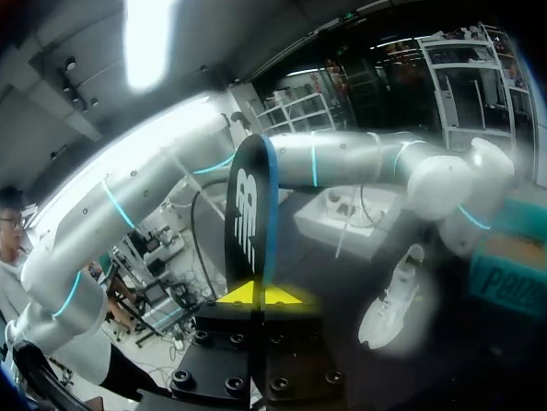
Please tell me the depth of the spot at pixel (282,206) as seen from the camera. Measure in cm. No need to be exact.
121 cm
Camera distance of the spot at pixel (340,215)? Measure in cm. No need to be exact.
82 cm
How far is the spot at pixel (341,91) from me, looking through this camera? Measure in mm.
2904 mm
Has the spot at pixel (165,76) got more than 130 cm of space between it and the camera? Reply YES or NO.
YES
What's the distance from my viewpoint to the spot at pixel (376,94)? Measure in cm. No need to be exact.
308 cm
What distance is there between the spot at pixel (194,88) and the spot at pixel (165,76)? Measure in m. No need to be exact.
0.89 m
